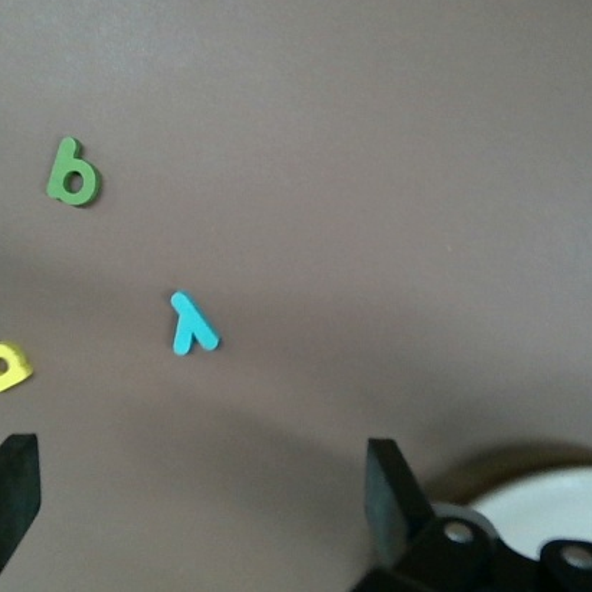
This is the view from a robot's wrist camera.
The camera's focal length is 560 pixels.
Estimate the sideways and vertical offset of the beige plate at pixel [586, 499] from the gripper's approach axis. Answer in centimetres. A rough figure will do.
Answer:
19 right and 9 down
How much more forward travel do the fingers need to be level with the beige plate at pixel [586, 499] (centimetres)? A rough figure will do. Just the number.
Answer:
12
